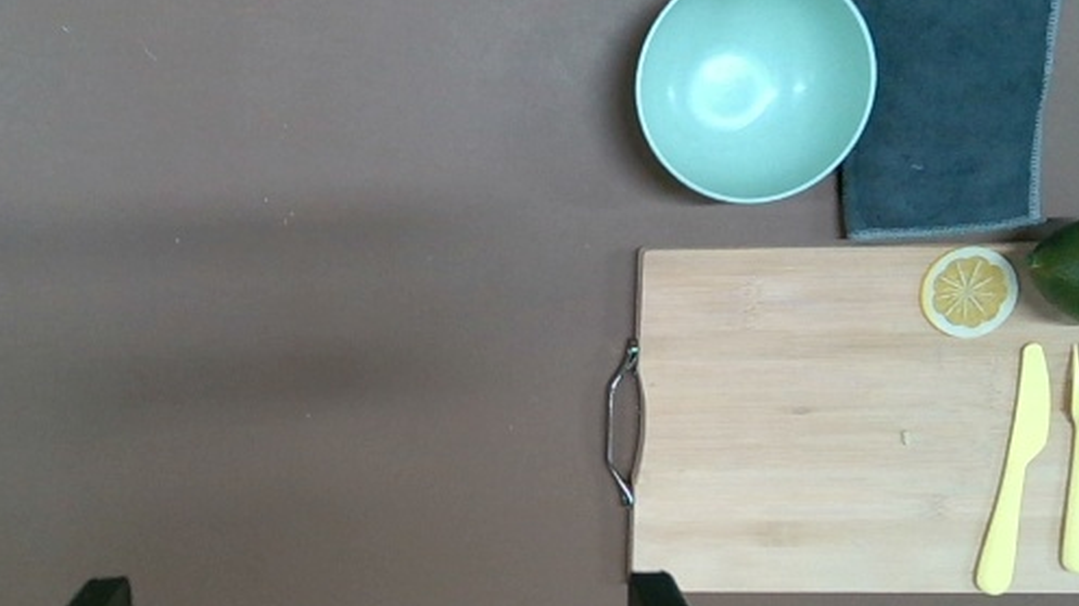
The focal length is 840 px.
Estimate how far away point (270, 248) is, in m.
0.54
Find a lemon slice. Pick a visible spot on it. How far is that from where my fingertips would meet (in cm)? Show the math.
Where the fingertips would meet: at (383, 587), depth ≈ 16.4 cm
Lemon slice: at (971, 283), depth ≈ 52.2 cm
Forward = object depth - fingertip depth = 52.2 - 16.4 = 35.8 cm
Right of the fingertips ≈ 34.4 cm
Down from the fingertips ≈ -5.9 cm
Distance = √(forward² + right² + down²) = √(35.8² + 34.4² + (-5.9)²) = 50.0 cm
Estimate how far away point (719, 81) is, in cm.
50.7
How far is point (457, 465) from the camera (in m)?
0.57
